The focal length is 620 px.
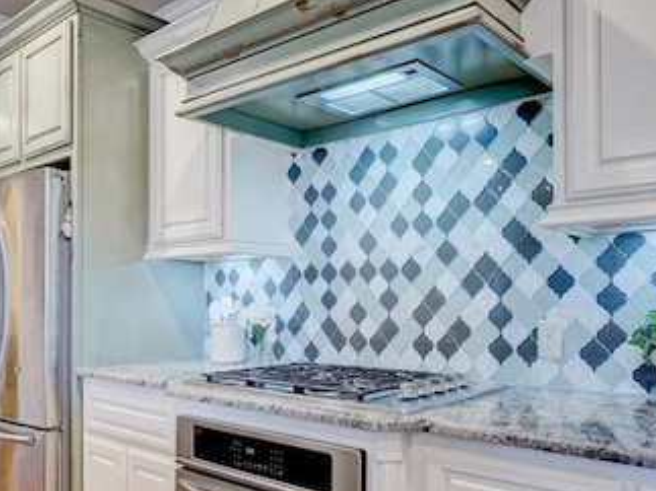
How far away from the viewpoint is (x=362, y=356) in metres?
2.39

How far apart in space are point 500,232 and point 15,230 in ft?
6.82

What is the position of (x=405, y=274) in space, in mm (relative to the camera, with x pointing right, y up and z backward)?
(289, -112, -2267)

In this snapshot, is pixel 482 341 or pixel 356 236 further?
pixel 356 236

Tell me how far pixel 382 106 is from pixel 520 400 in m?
1.12

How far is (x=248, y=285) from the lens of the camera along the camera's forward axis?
2.90m

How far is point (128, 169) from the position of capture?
2922 mm

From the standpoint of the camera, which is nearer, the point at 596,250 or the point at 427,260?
the point at 596,250

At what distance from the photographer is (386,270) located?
2333 mm

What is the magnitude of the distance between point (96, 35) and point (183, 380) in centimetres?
161

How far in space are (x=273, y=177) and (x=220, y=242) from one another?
369 millimetres

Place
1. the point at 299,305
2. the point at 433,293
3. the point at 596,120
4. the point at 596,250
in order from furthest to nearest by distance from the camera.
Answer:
the point at 299,305, the point at 433,293, the point at 596,250, the point at 596,120

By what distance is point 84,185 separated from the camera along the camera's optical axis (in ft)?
9.02

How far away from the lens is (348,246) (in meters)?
2.48

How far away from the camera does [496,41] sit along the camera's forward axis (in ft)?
5.21

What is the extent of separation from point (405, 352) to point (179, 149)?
4.28ft

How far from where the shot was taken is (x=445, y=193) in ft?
7.13

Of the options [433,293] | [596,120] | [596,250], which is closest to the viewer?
[596,120]

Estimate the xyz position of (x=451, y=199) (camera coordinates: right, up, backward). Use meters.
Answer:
(0.44, 0.15, -2.16)

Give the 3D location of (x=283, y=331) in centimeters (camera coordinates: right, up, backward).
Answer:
(-18, -38, -271)

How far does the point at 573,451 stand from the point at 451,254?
3.33 ft

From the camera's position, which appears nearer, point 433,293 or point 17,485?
point 433,293

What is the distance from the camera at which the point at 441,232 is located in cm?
217
